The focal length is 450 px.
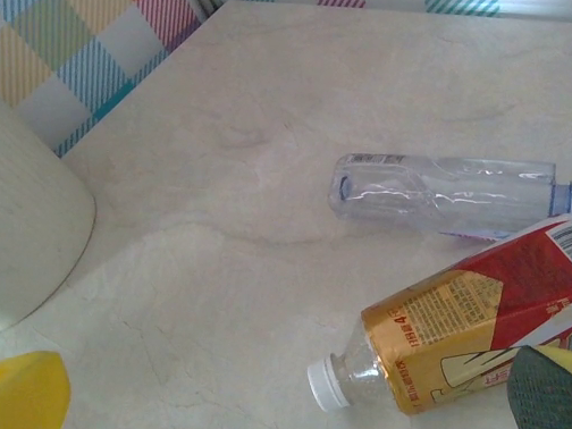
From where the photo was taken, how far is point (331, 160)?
0.437m

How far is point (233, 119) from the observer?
1.774 ft

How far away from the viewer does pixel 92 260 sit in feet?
1.601

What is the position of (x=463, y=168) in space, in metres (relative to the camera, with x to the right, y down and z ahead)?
(0.123, -0.032, 0.308)

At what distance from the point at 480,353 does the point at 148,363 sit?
0.881 feet

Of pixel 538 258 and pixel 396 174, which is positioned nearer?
pixel 538 258

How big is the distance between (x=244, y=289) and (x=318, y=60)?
0.310m

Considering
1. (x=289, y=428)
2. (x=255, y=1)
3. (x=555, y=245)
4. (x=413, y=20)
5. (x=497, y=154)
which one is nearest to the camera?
(x=555, y=245)

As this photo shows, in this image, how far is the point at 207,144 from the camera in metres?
0.533

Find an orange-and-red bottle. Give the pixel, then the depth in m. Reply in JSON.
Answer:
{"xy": [491, 322], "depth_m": 0.232}

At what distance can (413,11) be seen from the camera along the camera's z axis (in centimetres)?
53.7

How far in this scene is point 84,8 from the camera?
669mm

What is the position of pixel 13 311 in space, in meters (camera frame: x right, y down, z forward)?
(-0.286, 0.102, 0.464)

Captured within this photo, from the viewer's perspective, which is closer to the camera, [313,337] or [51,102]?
[313,337]

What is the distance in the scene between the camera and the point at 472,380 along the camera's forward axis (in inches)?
9.38

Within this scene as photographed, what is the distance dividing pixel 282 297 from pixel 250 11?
514 mm

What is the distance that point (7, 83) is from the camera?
63.2cm

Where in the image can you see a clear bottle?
(457,194)

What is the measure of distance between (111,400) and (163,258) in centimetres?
13.6
